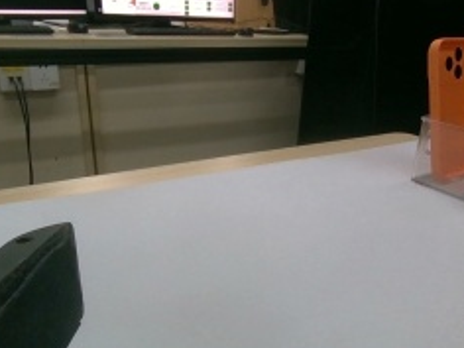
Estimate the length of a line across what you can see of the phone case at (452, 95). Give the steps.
Actual size ≈ 14.8 cm
Edges: (452, 38), (452, 177)
Apparent size = 177 - 38 = 139 px
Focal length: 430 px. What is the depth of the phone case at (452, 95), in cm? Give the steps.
Distance from the camera = focal length · actual size / apparent size = 430 · 14.8 / 139 = 45.8 cm
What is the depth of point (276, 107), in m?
1.854
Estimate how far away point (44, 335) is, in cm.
7.7
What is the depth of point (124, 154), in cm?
157.2
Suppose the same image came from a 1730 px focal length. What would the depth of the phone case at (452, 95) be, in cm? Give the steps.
Distance from the camera = focal length · actual size / apparent size = 1730 · 14.8 / 139 = 184.2 cm
